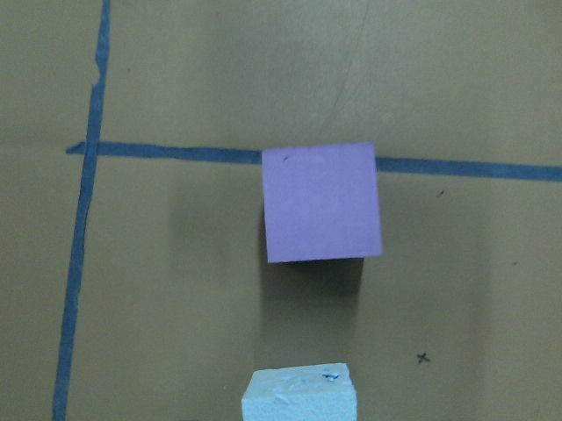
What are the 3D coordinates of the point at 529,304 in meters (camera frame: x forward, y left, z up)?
(0.261, -0.159, -0.062)

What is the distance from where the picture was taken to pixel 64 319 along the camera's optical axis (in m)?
0.275

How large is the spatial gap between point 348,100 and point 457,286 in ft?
0.470

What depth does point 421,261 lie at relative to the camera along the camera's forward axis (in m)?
0.267

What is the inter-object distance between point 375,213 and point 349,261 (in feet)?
0.218

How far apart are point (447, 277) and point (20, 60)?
33.7 cm

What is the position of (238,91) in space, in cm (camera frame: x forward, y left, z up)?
(28.3, 3.1, 8.2)

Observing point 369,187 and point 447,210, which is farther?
point 447,210

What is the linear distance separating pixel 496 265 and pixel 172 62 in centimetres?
26.0

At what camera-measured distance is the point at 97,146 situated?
11.23 inches

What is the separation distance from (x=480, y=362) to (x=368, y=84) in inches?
7.76

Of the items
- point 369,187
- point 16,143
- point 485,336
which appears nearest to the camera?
point 369,187

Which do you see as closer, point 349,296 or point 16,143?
point 349,296

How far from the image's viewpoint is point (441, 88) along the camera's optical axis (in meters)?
0.277

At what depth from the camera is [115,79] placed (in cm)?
28.9

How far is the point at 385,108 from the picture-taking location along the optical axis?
0.277 meters

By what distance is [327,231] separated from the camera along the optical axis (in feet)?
0.695

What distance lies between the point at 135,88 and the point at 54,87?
2.35 inches

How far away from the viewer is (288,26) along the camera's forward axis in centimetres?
28.6

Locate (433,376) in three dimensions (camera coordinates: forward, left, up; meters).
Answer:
(0.260, -0.097, -0.107)

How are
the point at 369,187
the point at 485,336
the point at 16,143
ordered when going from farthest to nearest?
the point at 16,143
the point at 485,336
the point at 369,187

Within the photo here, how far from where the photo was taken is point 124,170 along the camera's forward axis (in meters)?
0.282

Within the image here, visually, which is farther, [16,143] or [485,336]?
[16,143]
